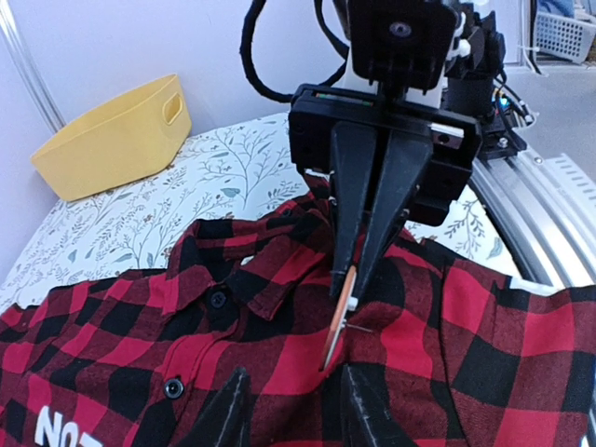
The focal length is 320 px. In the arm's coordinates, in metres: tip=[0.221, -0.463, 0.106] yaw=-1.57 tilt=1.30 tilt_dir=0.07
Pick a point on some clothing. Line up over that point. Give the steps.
Clothing: at (475, 362)
Where the gripper would land: (325, 416)
Gap right in the image: about 0.086 m
Gap up in the image: about 0.024 m
Image right, in the arm's axes = (cos(yaw), sin(yaw)) = (cos(-1.57), sin(-1.57)) = (0.001, -1.000)
Image up, in the arm's axes = (-sin(yaw), cos(yaw)) = (1.000, 0.001)
Move = gap right * image right + gap up * image up = 0.086 * (0.001, -1.000) + 0.024 * (1.000, 0.001) = (0.024, -0.086) m
Target = tip + move = (0.221, -0.463) + (0.024, -0.086) = (0.245, -0.549) m
Distance to move = sqrt(0.024^2 + (-0.086)^2) = 0.089 m
Lined up already (within 0.02 m)? 0.089 >= 0.02, so no
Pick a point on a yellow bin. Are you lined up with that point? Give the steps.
Yellow bin: at (121, 143)
Where the gripper would land: (325, 416)
Gap right in the image: about -0.276 m
Gap up in the image: about 0.352 m
Image right, in the arm's axes = (cos(yaw), sin(yaw)) = (cos(-1.57), sin(-1.57)) = (0.001, -1.000)
Image up, in the arm's axes = (-sin(yaw), cos(yaw)) = (1.000, 0.001)
Move = gap right * image right + gap up * image up = -0.276 * (0.001, -1.000) + 0.352 * (1.000, 0.001) = (0.352, 0.276) m
Target = tip + move = (0.221, -0.463) + (0.352, 0.276) = (0.573, -0.187) m
Distance to move = sqrt(0.352^2 + 0.276^2) = 0.447 m
Lined up (within 0.02 m)? 0.447 >= 0.02, so no
